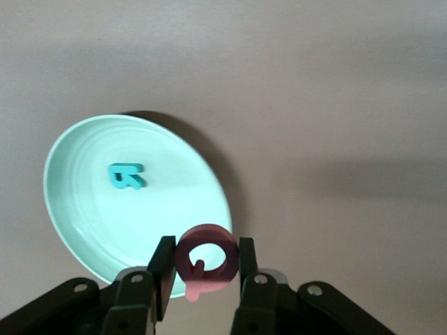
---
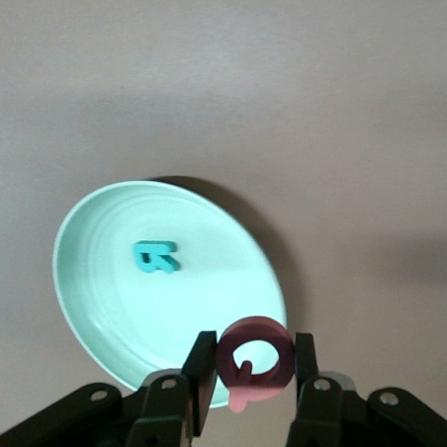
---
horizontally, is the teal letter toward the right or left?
Left.

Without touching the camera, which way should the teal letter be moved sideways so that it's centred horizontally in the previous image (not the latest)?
Right.

